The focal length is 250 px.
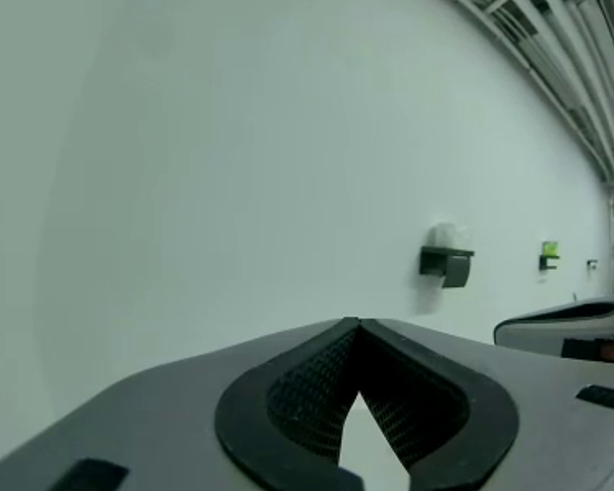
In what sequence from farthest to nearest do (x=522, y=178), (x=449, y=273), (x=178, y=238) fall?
(x=522, y=178) → (x=449, y=273) → (x=178, y=238)

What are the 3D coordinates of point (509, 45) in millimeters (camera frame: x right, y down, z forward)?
(1254, -1238, 912)

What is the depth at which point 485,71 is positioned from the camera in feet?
2.99

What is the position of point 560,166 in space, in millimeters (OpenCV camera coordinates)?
(2095, -573, 1343)

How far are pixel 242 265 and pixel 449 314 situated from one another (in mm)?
769

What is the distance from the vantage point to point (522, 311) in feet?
3.63

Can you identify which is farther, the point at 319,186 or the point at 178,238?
the point at 319,186

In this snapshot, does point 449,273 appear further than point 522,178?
No

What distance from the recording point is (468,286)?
0.89 meters

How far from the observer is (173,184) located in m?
0.52

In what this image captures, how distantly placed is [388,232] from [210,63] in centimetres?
68.7

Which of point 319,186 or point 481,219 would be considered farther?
point 481,219

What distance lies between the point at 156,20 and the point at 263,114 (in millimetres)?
396

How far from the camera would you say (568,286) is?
1480mm

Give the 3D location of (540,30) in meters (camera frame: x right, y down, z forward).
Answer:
(1.382, -1.261, 0.721)

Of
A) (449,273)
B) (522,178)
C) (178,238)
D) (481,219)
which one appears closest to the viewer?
(178,238)

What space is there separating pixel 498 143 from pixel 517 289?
0.81 m

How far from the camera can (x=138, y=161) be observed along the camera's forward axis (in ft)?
1.61

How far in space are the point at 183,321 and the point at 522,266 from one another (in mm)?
1548

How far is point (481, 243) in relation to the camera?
91.3 centimetres

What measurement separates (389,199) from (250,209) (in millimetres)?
418

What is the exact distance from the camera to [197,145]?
53.3cm

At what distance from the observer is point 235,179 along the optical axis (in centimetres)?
57.1
